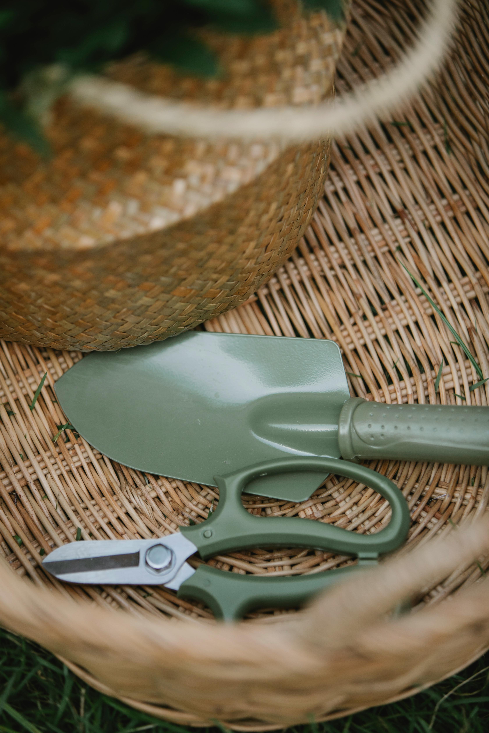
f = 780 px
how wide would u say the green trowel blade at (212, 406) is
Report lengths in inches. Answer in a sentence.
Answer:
The width across the green trowel blade at (212, 406) works out to 3.1 in.
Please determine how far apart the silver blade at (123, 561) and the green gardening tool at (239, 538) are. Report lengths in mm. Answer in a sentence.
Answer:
The distance from the silver blade at (123, 561) to the green gardening tool at (239, 538) is 54 mm.
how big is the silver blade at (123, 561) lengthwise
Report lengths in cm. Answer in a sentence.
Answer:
The true length of the silver blade at (123, 561), not its pixel size, is 7.1 cm.
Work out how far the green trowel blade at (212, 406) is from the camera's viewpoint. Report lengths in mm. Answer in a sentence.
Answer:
The estimated depth of the green trowel blade at (212, 406) from the camera is 411 mm.
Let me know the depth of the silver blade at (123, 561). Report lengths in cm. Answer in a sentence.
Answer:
From the lens, the silver blade at (123, 561) is about 36.0 cm away.
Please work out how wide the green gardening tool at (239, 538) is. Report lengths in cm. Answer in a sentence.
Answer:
The green gardening tool at (239, 538) measures 6.2 cm across.
